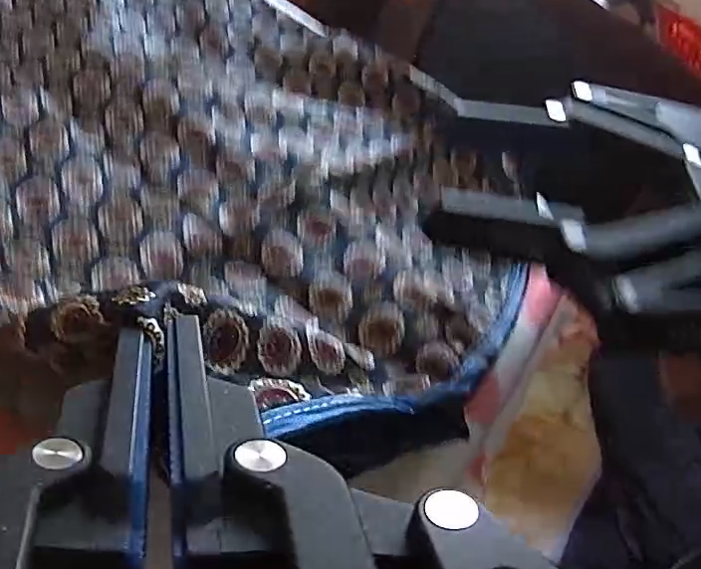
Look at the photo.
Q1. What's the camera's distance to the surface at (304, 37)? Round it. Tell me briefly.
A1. The distance between the lens and the surface at (304, 37) is 33 centimetres.

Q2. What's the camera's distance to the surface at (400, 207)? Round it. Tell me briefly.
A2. The distance between the lens and the surface at (400, 207) is 26 centimetres.

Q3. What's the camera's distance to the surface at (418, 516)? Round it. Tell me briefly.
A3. The distance between the lens and the surface at (418, 516) is 8 centimetres.

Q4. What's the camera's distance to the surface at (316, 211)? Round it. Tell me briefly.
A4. The distance between the lens and the surface at (316, 211) is 23 centimetres.

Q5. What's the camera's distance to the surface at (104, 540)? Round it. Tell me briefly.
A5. The distance between the lens and the surface at (104, 540) is 7 centimetres.

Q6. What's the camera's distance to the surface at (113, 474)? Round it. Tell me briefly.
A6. The distance between the lens and the surface at (113, 474) is 8 centimetres.

